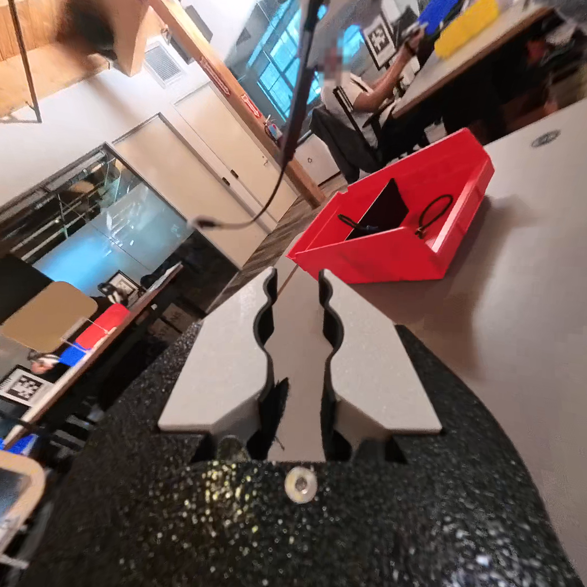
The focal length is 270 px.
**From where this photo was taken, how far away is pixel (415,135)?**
~1.88 m

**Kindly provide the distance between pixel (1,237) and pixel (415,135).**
~4.18 m

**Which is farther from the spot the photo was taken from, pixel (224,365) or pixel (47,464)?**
Pixel (47,464)

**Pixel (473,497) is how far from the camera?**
~0.05 m

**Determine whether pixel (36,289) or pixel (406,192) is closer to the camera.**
Pixel (406,192)

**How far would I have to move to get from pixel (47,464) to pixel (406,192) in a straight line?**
~2.24 m

